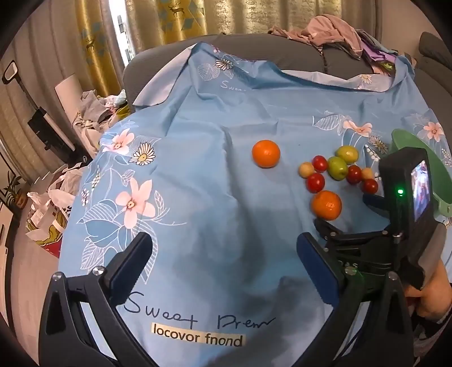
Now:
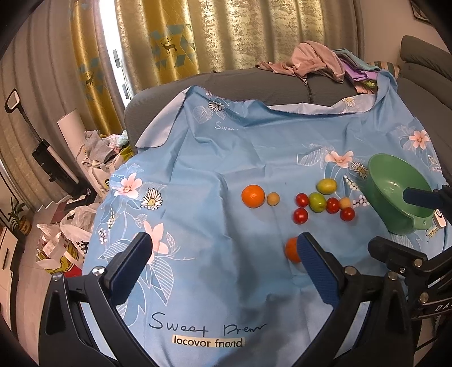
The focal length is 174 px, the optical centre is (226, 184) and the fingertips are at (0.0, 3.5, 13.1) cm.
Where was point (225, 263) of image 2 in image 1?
[223, 231]
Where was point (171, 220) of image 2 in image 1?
[161, 177]
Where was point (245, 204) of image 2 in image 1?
[255, 162]
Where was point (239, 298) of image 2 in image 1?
[242, 280]
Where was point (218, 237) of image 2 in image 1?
[217, 198]
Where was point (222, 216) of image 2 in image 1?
[225, 172]
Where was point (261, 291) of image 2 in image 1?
[270, 272]
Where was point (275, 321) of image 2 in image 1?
[287, 315]
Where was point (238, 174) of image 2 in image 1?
[244, 129]
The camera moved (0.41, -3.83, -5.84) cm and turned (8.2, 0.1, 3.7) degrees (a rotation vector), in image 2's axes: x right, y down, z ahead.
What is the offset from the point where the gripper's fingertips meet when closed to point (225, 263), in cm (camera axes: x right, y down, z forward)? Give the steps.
Match in image 1: (223, 231)
Lens distortion: small
Corrected for the turn = (223, 231) rotated by (-8.2, -0.1, -3.7) degrees = (227, 259)
Parallax in y = 259 - 263 = -4 px, too small to triangulate
Estimated depth ~ 24.4 cm
Right of the camera ~ -0.2 cm
Down from the camera ~ 11.9 cm
Offset = (right, down, depth) - fingertips = (-0.2, 11.9, 24.4) - (0.0, 3.5, 13.1) = (-0.2, 8.4, 11.3) cm
Between the fingers? no
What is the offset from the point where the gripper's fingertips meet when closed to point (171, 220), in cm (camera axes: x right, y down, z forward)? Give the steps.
Match in image 1: (161, 177)
Lens distortion: too large to triangulate
Estimated depth ~ 32.8 cm
Right of the camera ~ -11.1 cm
Down from the camera ~ 7.3 cm
Offset = (right, down, depth) - fingertips = (-11.1, 7.3, 32.8) - (0.0, 3.5, 13.1) = (-11.1, 3.8, 19.7) cm
Between the fingers? no
